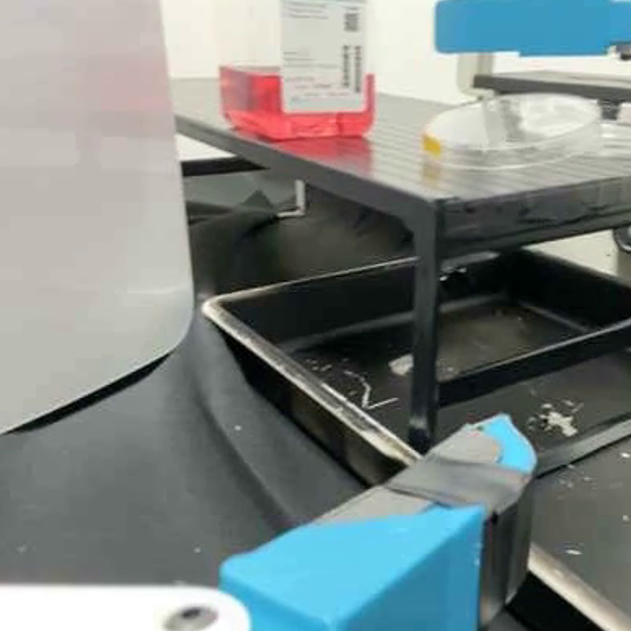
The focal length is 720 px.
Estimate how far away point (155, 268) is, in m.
0.446
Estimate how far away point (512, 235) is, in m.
0.301
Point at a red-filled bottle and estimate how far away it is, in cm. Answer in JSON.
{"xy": [295, 80], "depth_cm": 39.1}
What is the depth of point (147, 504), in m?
0.345
